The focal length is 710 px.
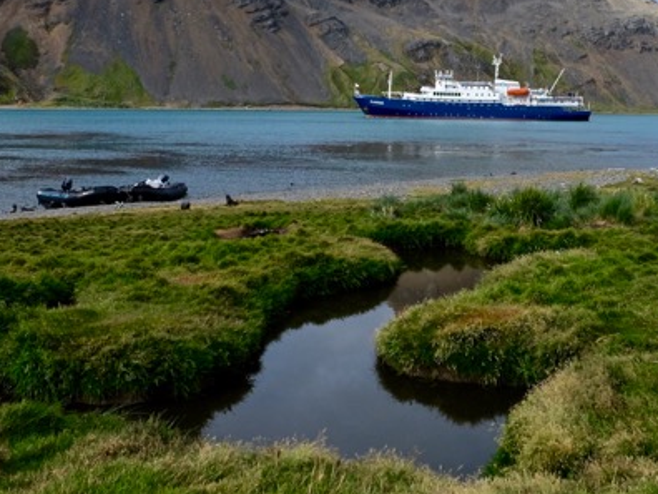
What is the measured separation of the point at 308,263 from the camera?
25085mm

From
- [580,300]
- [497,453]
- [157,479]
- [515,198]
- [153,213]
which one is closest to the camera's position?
[157,479]

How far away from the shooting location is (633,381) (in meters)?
13.4

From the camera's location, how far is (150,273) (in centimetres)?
2294

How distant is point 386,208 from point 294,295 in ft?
46.8

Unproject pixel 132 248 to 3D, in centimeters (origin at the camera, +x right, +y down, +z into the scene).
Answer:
(-752, 3, 2823)

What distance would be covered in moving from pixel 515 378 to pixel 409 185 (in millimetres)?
48620

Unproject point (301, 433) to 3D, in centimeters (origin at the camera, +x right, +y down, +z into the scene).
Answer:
(-53, 376, 1482)

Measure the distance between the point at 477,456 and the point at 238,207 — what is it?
110ft

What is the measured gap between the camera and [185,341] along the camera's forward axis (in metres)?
16.8

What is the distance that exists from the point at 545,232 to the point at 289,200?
26.6 m

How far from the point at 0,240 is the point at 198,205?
18.8m

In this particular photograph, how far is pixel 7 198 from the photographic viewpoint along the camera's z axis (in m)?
57.6

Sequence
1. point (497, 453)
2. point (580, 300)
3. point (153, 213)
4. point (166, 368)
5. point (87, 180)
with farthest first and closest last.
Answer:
1. point (87, 180)
2. point (153, 213)
3. point (580, 300)
4. point (166, 368)
5. point (497, 453)

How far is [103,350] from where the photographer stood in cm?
1586

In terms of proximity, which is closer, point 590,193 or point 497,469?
point 497,469

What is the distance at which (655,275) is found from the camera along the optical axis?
20.7m

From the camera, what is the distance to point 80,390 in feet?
50.6

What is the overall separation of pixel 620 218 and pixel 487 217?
602cm

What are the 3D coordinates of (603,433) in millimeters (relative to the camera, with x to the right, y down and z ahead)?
(4497, 3039, 11527)

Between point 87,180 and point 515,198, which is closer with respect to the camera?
point 515,198

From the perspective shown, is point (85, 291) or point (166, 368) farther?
point (85, 291)

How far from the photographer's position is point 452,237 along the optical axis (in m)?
31.6
